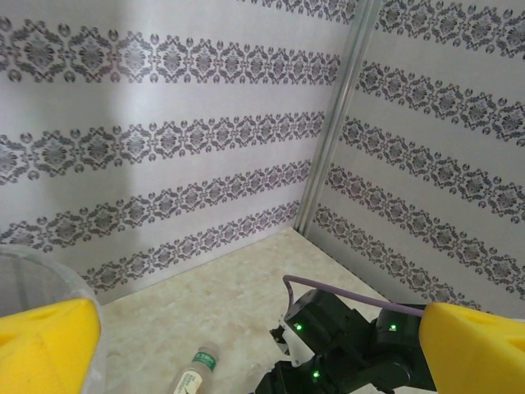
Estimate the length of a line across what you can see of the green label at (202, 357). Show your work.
Actual size ≈ 3.9 cm
Edges: (195, 354), (215, 365)
Size in the image = √((215 − 195)² + (365 − 354)²) = 23 px
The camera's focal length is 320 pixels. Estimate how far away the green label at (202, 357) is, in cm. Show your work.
Depth = focal length × actual size ÷ size in the image = 320 × 3.9 ÷ 23 = 54.3 cm
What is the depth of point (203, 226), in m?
0.746
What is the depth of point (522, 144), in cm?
57.8
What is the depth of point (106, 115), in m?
0.479
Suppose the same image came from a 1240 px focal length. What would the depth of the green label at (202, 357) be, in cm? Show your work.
Depth = focal length × actual size ÷ size in the image = 1240 × 3.9 ÷ 23 = 210.3 cm
